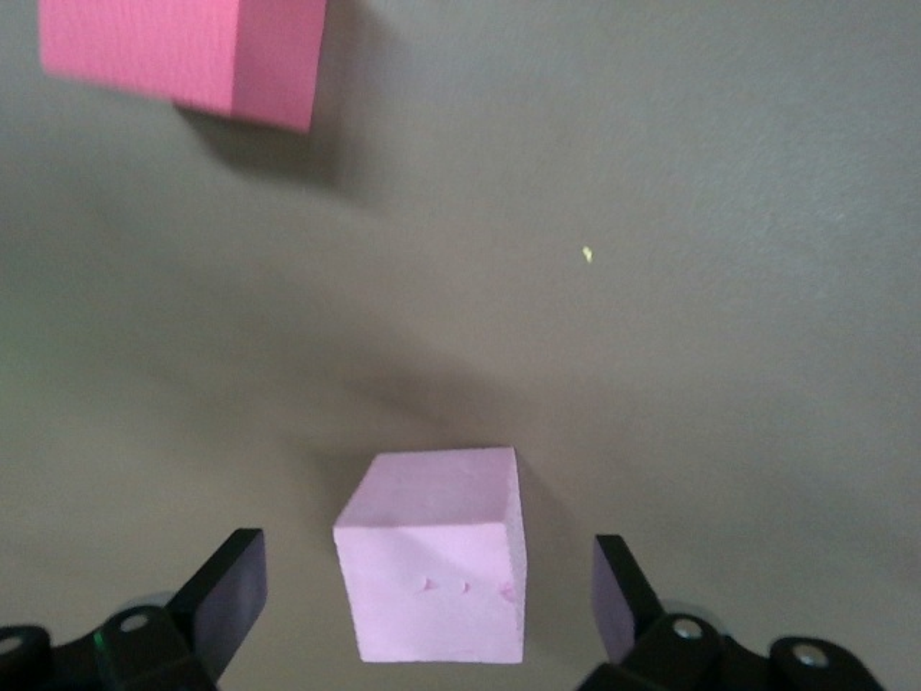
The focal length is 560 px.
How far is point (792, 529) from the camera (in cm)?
23.5
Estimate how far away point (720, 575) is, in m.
0.245
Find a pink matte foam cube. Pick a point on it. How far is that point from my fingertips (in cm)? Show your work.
Where the fingertips would meet: at (430, 562), depth ≈ 16.4 cm
Pink matte foam cube: at (429, 531), depth ≈ 17.6 cm
Forward = object depth - fingertip depth = 17.6 - 16.4 = 1.2 cm
Right of the fingertips ≈ -0.1 cm
Down from the fingertips ≈ -0.5 cm
Distance = √(forward² + right² + down²) = √(1.2² + (-0.1)² + (-0.5)²) = 1.3 cm
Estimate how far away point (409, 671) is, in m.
0.282
